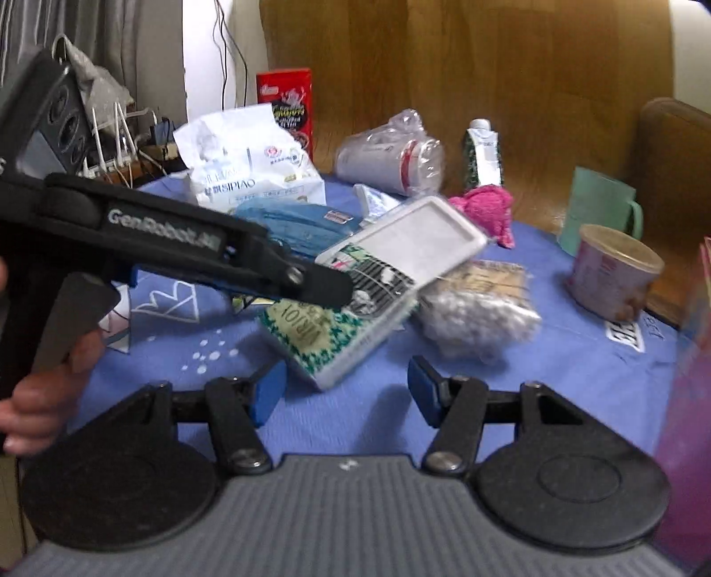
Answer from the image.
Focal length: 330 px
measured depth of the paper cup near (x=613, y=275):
19.5 cm
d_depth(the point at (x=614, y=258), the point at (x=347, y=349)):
3.0 cm
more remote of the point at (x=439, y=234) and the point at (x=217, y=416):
the point at (x=439, y=234)
